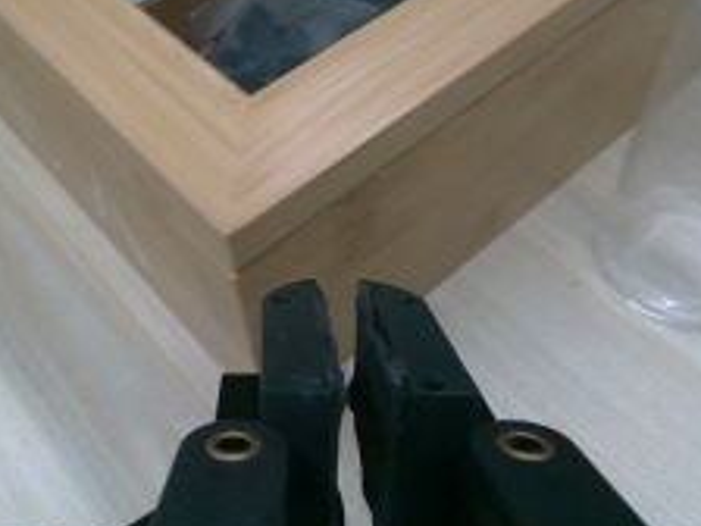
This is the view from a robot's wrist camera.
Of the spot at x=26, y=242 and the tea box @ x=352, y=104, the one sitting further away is the spot at x=26, y=242.
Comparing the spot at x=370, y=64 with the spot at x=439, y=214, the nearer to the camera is the spot at x=370, y=64.
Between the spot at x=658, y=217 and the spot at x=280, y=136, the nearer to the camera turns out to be the spot at x=280, y=136.
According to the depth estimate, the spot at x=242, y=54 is eighteen centimetres from the camera.
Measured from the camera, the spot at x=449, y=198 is seventeen centimetres away.
